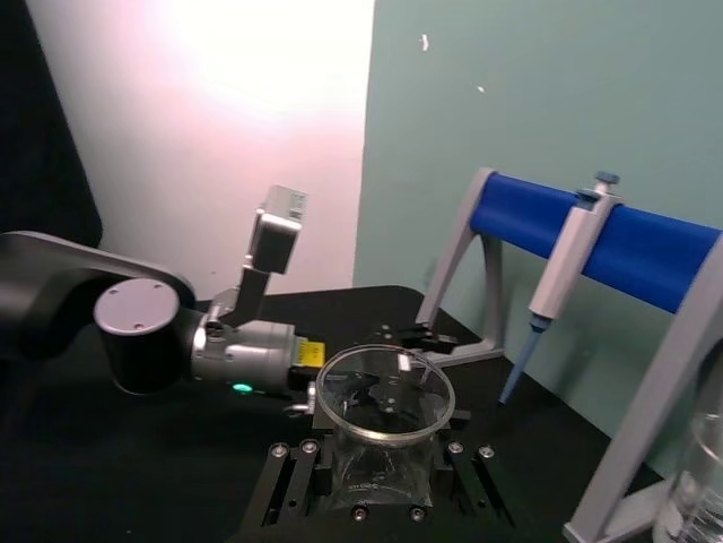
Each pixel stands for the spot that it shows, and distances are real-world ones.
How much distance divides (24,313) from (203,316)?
0.401 feet

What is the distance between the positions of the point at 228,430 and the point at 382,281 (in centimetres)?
61.6

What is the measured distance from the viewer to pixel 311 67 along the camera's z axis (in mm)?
965

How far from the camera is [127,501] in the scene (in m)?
0.374

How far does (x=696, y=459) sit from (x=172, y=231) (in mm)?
961

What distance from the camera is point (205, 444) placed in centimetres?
44.3

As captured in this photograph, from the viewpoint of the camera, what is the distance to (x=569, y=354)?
56.4cm

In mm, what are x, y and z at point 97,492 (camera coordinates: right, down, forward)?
(-225, 190, 380)

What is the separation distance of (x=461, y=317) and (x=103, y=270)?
569mm

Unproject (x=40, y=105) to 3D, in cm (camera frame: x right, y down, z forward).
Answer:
(-53.1, -27.7, 73.4)

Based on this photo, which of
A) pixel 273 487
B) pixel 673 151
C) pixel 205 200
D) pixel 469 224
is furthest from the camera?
pixel 205 200

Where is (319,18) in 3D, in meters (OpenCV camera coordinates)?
(-0.084, -0.535, 0.935)

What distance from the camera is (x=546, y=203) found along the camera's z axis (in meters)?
0.456

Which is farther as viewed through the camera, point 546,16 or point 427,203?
point 427,203

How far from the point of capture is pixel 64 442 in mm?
429

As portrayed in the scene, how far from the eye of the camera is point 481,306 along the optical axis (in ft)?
2.353

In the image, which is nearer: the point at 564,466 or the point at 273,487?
the point at 273,487

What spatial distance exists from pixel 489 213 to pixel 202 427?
399 mm

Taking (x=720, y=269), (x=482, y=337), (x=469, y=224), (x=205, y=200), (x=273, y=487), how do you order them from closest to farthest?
(x=273, y=487), (x=720, y=269), (x=469, y=224), (x=482, y=337), (x=205, y=200)

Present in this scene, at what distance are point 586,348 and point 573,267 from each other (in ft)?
0.638

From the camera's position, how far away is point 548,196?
45.5cm

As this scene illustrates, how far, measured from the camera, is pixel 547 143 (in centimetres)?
57.2

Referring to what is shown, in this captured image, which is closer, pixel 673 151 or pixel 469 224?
pixel 673 151
